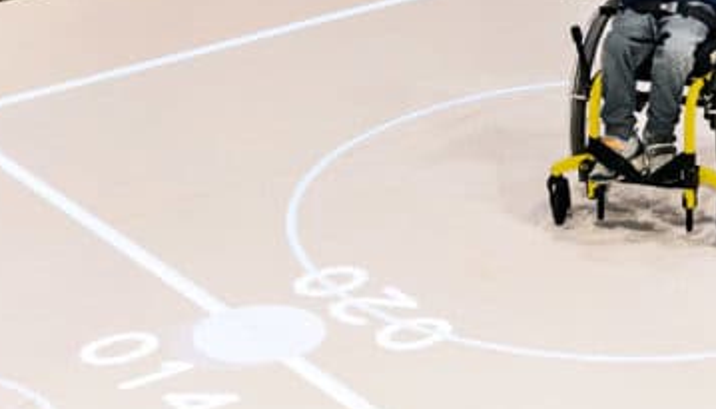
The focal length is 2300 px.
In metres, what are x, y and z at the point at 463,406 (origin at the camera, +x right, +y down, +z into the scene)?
(0.25, 0.48, 5.46)

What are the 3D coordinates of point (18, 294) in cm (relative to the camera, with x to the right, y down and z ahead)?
(-89, 24, 609)

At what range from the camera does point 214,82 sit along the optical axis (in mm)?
7346

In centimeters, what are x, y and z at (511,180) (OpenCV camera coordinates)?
(44, -7, 658)

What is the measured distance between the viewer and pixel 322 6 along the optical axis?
26.0ft

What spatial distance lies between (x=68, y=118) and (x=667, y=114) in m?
2.04

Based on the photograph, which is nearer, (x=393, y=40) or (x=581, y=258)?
(x=581, y=258)

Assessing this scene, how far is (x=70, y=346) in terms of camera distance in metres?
5.83

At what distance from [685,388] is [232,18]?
288 centimetres

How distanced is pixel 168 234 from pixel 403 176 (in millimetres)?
723

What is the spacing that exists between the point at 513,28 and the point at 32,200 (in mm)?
1870

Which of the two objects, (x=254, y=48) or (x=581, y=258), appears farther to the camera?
(x=254, y=48)

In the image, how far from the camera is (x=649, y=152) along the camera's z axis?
6060 millimetres

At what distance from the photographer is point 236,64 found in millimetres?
7473

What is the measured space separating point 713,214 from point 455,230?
0.71 metres

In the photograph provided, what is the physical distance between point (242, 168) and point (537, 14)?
148 centimetres

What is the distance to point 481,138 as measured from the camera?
6.85 m

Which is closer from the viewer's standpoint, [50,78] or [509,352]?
[509,352]

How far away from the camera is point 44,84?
291 inches

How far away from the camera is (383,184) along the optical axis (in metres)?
6.59

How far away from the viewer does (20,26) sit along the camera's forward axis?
7.92 m
